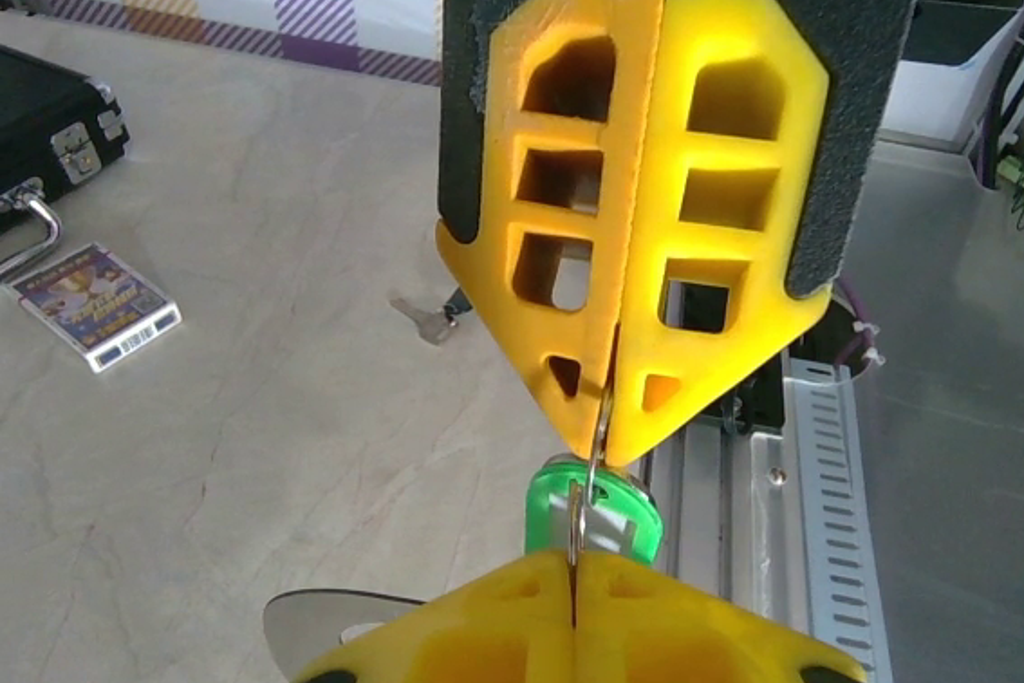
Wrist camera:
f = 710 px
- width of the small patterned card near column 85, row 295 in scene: 2.4 in
